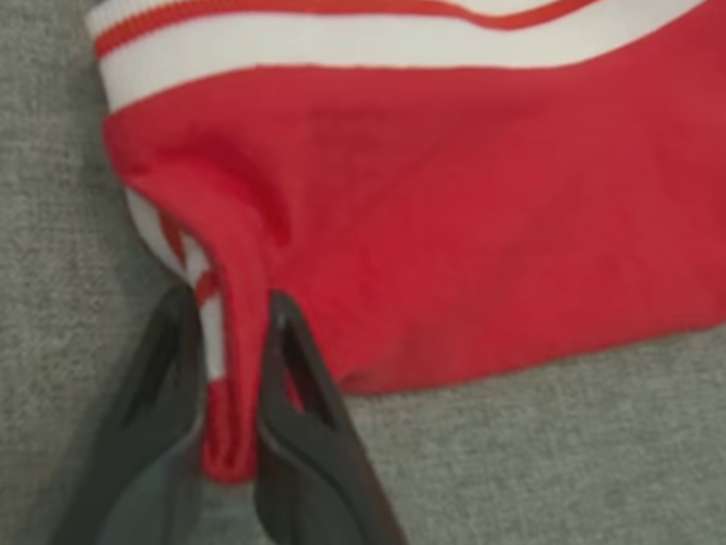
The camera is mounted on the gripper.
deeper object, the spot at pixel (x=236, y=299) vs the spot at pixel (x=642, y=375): The spot at pixel (x=642, y=375).
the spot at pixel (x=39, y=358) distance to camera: 0.084 m.
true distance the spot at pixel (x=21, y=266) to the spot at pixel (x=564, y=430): 0.086 m.
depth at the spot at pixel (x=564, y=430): 0.127 m.
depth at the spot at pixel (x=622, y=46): 0.157 m.
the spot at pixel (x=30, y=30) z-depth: 0.097 m.
